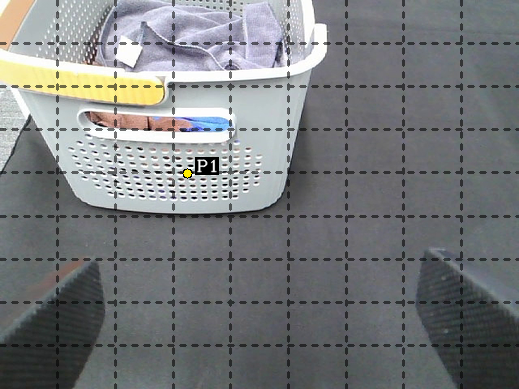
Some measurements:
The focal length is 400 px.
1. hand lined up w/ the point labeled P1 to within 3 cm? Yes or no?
no
